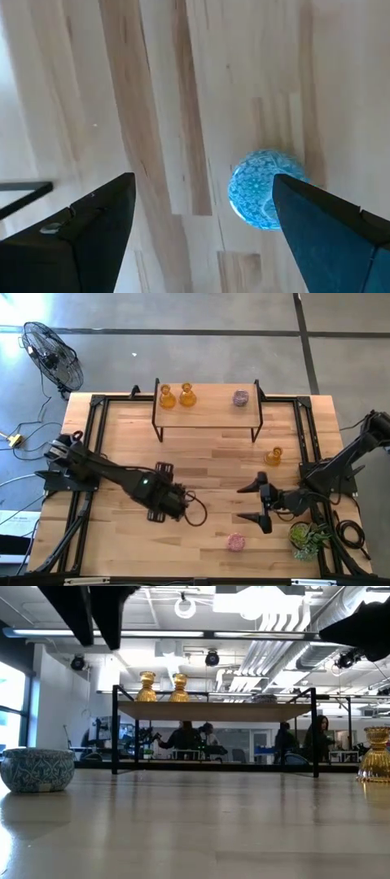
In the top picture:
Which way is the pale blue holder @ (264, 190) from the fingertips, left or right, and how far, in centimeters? That's 5.8 cm to the right.
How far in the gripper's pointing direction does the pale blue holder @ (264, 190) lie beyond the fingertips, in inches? About 3.9 in.
